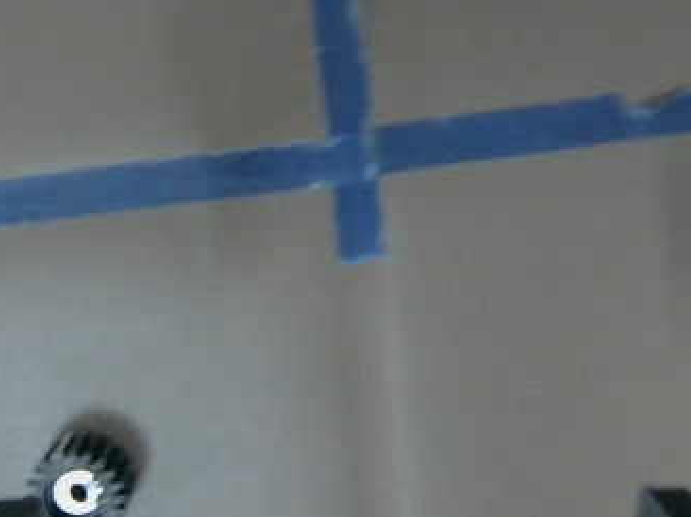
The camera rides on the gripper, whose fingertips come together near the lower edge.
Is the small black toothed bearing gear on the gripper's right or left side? Left
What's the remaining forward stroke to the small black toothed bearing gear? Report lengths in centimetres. About 5.8 cm
